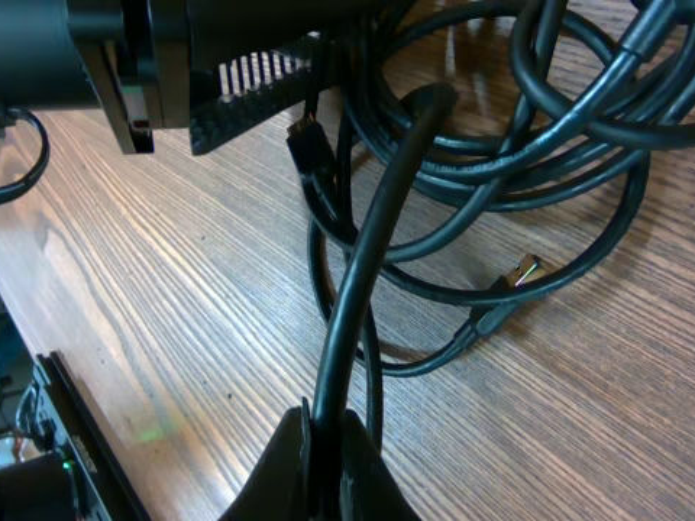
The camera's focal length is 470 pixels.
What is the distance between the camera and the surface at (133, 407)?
37.6 centimeters
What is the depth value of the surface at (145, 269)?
34.9 centimeters
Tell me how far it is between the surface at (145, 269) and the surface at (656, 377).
32.1 centimeters
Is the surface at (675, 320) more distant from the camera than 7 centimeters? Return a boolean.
true
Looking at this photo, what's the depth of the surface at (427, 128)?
10.1 centimeters
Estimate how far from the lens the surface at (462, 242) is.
18.4 centimeters
